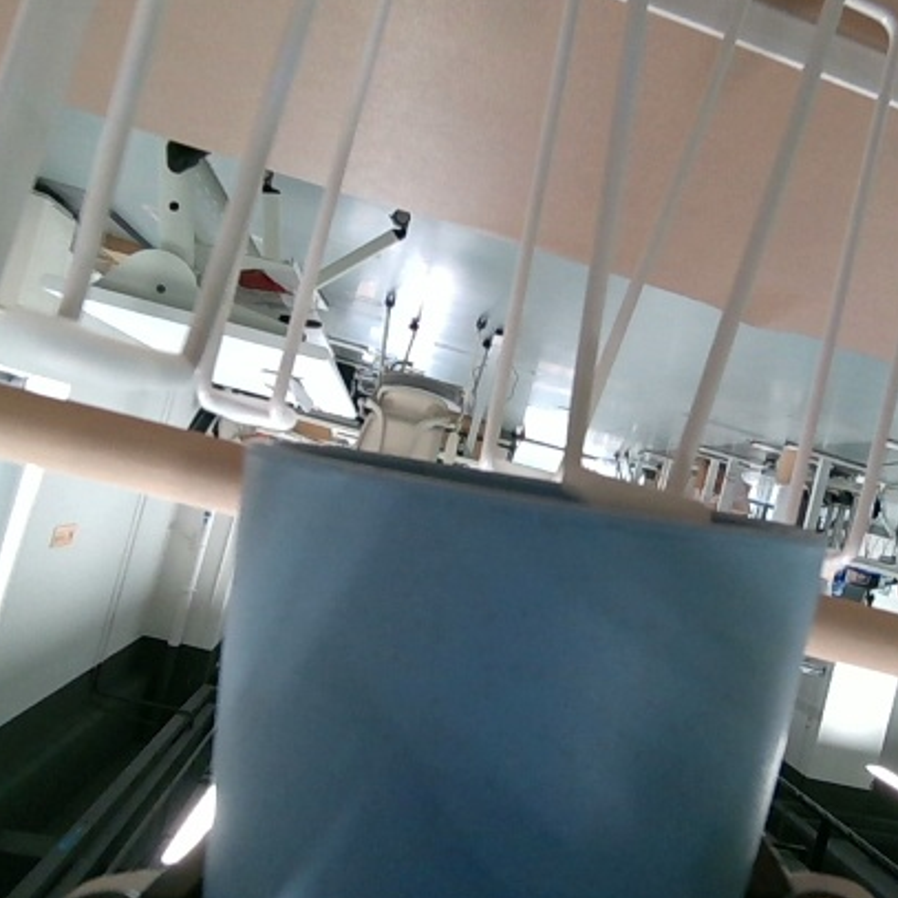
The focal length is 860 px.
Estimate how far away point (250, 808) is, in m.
0.089
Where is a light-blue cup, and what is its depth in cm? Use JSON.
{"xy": [508, 698], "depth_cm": 7.9}
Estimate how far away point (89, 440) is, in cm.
14.7
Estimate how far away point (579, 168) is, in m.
0.392
